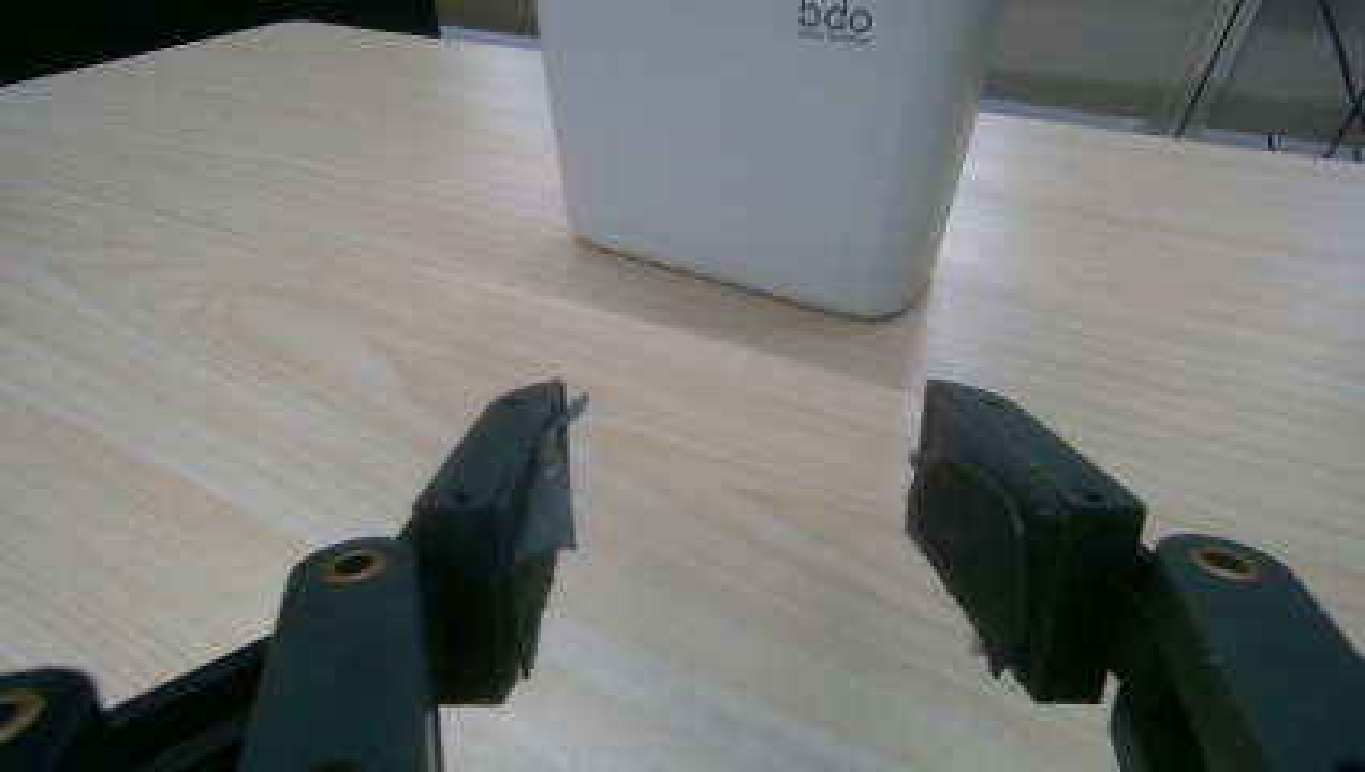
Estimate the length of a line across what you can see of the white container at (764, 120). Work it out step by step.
True size ~ 14.0 cm
Opposite edges: (561, 159), (960, 159)
Size in pixels = 960 - 561 = 399 px
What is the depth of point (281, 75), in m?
0.473
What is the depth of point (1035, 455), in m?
0.077
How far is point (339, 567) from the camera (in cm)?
6.7
